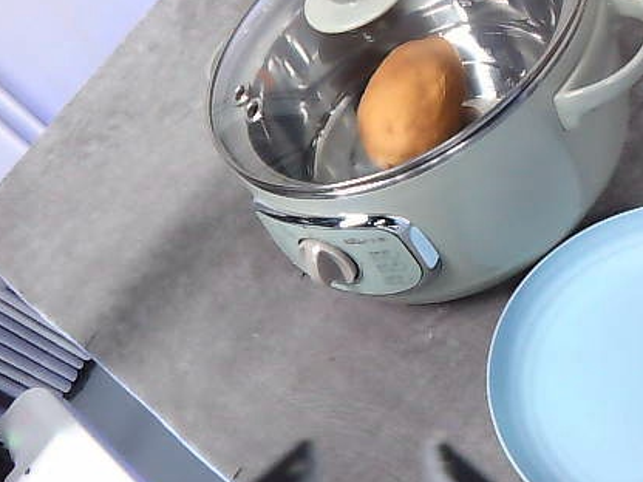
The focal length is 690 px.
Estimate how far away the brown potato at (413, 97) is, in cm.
43.4
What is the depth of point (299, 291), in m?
0.530
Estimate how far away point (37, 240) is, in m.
0.721
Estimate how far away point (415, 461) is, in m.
0.422
